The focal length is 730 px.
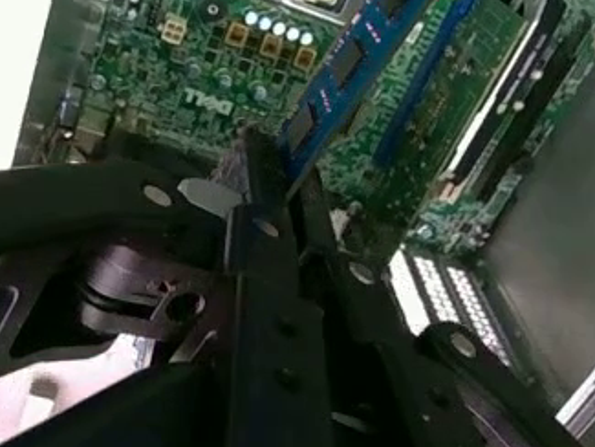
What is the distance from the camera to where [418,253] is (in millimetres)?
432

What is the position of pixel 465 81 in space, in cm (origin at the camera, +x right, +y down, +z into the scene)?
(7.4, -6.3, 33.2)

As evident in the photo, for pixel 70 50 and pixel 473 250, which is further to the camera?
pixel 473 250

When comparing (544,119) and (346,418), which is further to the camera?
(544,119)

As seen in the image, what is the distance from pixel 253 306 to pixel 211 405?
1.6 centimetres

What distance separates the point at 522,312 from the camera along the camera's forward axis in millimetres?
390

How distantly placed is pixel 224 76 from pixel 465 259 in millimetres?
183

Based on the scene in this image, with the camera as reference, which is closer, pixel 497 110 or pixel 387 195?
pixel 497 110

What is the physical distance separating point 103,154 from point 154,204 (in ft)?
0.81

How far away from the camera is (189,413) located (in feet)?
0.27

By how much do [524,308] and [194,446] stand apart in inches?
13.28

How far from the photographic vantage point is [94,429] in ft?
0.24

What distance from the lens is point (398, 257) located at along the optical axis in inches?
16.46

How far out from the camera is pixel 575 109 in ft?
1.29

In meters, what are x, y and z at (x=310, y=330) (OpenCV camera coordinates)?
(0.002, 0.014, 0.096)

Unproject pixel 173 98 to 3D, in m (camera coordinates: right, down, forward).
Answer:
(-0.066, -0.066, 0.376)

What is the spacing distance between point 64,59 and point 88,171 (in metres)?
0.23

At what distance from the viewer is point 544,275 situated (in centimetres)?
38.1

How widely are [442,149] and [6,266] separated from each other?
0.27 m

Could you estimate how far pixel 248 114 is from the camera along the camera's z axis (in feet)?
1.26

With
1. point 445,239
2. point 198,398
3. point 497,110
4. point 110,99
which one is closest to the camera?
point 198,398

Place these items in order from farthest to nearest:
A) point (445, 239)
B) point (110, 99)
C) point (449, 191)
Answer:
point (445, 239), point (449, 191), point (110, 99)

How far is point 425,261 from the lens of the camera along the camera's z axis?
0.43 m
